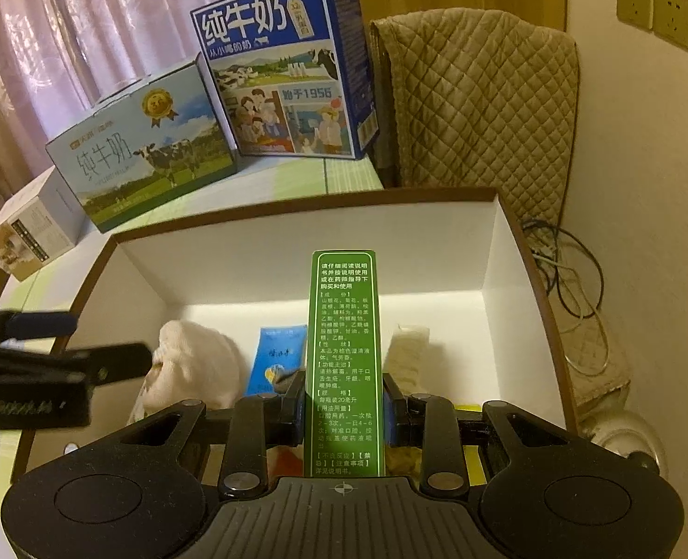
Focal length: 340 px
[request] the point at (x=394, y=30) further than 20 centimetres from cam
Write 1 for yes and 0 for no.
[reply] 1
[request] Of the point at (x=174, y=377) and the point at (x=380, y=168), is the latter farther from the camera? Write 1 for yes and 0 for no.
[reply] 1
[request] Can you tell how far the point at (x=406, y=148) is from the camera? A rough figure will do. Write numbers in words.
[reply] Fifty-seven centimetres.
